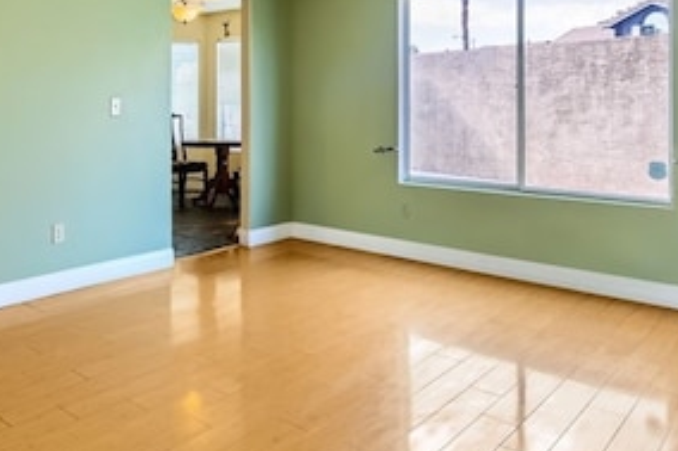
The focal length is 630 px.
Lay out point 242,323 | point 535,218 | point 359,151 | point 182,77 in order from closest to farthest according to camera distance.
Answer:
point 242,323, point 535,218, point 359,151, point 182,77

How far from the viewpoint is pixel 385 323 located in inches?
146

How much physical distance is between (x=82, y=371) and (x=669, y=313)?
3278 mm

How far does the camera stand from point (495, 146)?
4.66 m

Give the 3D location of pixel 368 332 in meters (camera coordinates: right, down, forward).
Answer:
(0.14, 0.54, 3.56)

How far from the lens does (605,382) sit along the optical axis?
9.96 ft

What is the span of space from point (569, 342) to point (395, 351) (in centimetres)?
93

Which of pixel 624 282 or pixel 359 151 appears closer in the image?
pixel 624 282

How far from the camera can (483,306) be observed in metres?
4.03

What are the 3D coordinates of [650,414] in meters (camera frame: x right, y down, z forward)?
(1.22, 0.71, 2.77)

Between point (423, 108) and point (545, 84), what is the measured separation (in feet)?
3.27

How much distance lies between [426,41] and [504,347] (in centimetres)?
254

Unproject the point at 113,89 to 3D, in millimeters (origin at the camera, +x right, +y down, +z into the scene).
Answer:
(-1599, -969, 4198)

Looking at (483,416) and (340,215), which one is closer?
(483,416)

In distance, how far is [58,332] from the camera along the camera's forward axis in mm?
3451

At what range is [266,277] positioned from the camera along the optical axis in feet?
14.9

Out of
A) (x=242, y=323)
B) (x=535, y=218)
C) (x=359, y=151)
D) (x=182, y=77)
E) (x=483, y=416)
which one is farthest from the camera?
(x=182, y=77)

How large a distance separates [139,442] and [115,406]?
32 cm

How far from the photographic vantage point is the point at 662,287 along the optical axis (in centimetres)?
409

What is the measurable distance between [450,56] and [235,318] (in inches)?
101

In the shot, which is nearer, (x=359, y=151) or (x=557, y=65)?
(x=557, y=65)

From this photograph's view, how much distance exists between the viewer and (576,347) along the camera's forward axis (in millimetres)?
3436

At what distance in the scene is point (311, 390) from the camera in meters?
2.87
